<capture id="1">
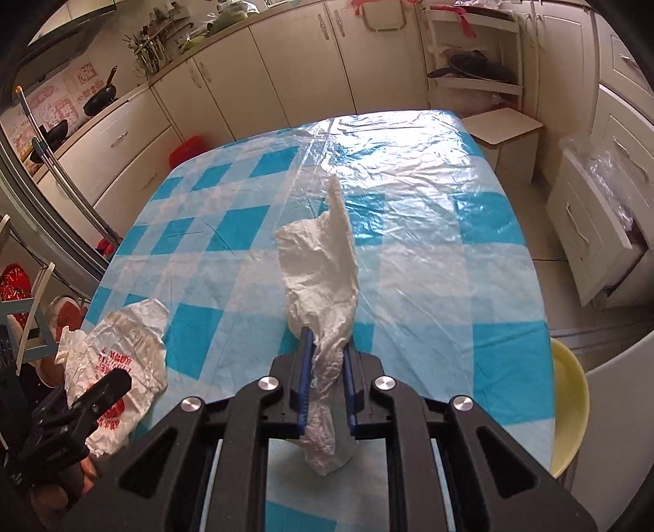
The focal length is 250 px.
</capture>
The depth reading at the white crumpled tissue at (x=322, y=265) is fourteen centimetres.
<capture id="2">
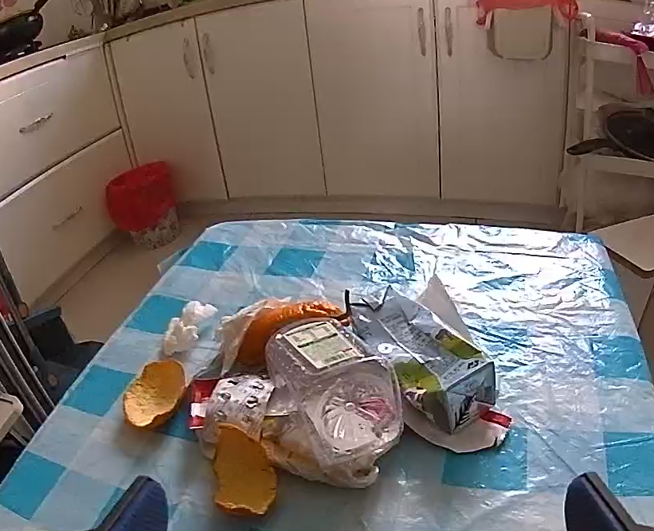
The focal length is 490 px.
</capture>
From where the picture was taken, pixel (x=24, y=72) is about one hundred eighteen centimetres away.
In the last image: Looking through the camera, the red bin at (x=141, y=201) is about one hundred fifty-three centimetres away.
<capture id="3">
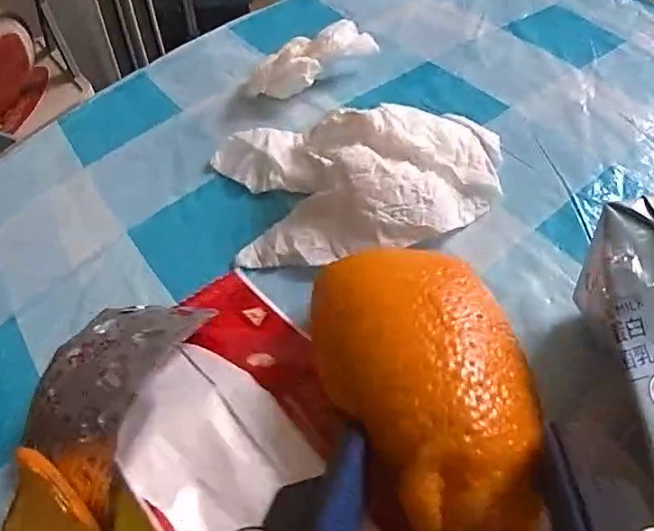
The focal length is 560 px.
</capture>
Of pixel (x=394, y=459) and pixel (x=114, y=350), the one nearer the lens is pixel (x=394, y=459).
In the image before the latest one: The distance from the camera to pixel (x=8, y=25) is one hundred twenty-seven centimetres.
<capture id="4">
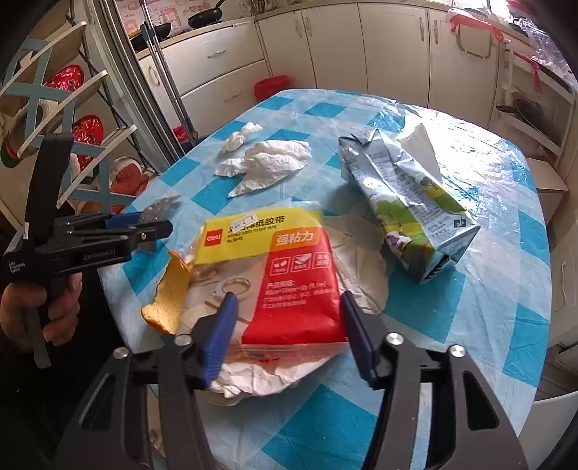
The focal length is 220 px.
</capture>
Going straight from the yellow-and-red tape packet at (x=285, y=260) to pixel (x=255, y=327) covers four centimetres.
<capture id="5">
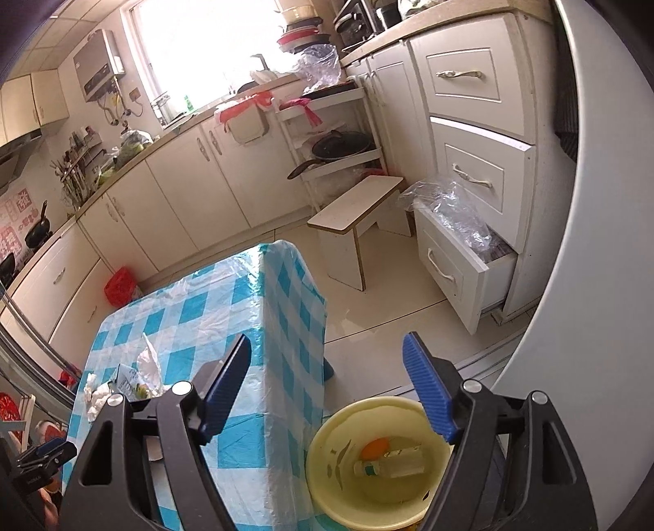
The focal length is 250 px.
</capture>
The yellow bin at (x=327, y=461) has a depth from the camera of thirty-four centimetres.
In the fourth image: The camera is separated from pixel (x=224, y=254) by fifteen centimetres.
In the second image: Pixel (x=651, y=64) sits eighty-three centimetres from the camera.
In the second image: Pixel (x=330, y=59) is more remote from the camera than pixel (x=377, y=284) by eighty-nine centimetres.
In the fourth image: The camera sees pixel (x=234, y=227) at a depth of sixteen centimetres.
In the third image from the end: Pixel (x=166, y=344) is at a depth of fifteen centimetres.
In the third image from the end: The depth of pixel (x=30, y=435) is fifteen centimetres.
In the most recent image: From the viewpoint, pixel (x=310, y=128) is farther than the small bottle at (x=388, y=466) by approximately sixty-one centimetres.
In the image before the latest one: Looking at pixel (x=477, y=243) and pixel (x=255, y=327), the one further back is pixel (x=477, y=243).
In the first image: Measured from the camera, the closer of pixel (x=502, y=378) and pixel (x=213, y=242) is pixel (x=502, y=378).
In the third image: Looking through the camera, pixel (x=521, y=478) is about ten centimetres away.
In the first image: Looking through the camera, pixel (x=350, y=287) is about thirteen centimetres away.
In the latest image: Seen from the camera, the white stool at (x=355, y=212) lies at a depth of seventy-six centimetres.
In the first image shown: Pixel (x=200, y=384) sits fourteen centimetres from the camera.
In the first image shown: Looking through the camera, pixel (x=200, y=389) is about fourteen centimetres away.
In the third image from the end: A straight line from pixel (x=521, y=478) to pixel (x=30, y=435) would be fourteen centimetres long.
